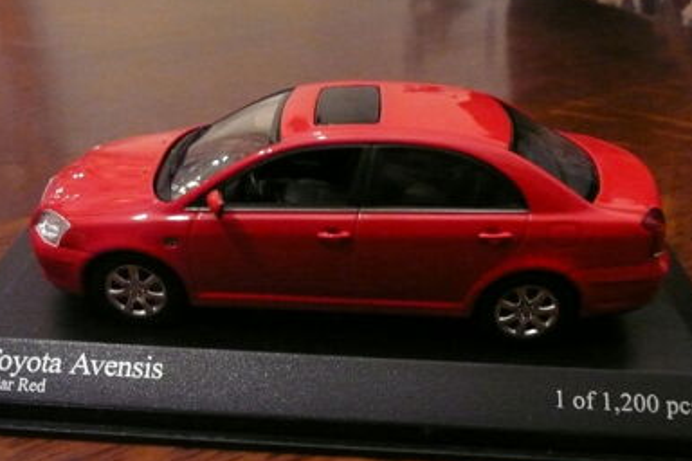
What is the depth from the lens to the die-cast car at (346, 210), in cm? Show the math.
Edges: (40, 195), (666, 226)
Actual size parallel to the image plane: about 11.0 cm
Size in pixels = sqrt((666 - 40)^2 + (226 - 195)^2) = 627 px
Focal length: about 700 px
Distance = focal length * actual size / size in pixels = 700 * 11.0 / 627 = 12.3 cm
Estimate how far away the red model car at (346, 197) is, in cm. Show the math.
Edges: (41, 193), (663, 225)
Actual size parallel to the image plane: about 11.0 cm
Size in pixels = sqrt((663 - 41)^2 + (225 - 193)^2) = 623 px
Distance = focal length * actual size / size in pixels = 700 * 11.0 / 623 = 12.4 cm
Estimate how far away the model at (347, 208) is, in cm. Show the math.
Edges: (41, 191), (665, 220)
Actual size parallel to the image plane: about 11.0 cm
Size in pixels = sqrt((665 - 41)^2 + (220 - 191)^2) = 625 px
Distance = focal length * actual size / size in pixels = 700 * 11.0 / 625 = 12.3 cm
